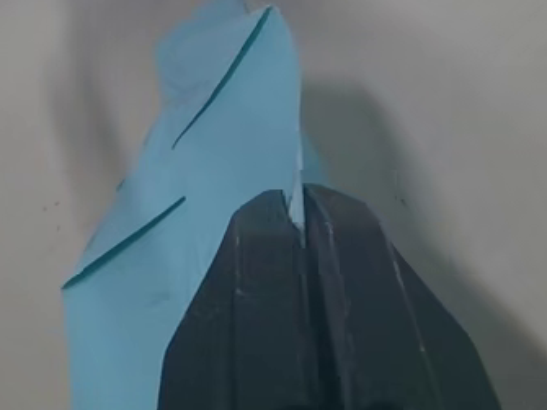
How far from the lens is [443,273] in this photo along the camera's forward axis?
0.368 ft

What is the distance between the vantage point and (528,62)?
0.12 m

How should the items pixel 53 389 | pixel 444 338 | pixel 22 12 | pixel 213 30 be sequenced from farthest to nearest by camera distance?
pixel 22 12 > pixel 213 30 > pixel 53 389 > pixel 444 338

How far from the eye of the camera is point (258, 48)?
15.4 centimetres

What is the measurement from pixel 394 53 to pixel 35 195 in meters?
0.12

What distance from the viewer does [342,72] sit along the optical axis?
0.484 ft

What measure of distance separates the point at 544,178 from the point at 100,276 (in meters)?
0.10

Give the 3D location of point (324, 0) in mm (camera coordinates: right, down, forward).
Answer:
(13, -54, 165)

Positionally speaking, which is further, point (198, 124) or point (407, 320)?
point (198, 124)

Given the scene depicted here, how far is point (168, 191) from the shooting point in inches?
6.06

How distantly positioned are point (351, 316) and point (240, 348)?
0.039 ft

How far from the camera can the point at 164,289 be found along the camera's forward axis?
0.14 m

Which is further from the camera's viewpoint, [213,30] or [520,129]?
[213,30]

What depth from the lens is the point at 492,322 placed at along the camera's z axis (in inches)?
4.11

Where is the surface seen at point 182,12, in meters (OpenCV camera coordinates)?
(-0.030, -0.062, 0.201)

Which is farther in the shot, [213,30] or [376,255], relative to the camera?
[213,30]

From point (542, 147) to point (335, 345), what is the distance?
6.8 centimetres

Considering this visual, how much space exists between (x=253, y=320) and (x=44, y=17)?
229mm

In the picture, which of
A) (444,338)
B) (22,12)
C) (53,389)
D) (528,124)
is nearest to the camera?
(444,338)

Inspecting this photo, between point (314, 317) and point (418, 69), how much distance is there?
8.2cm

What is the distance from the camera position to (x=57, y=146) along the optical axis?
19.8 cm

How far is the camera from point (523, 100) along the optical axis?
12.1 cm

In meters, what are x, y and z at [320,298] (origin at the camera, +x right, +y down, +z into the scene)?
(0.005, 0.010, 0.072)
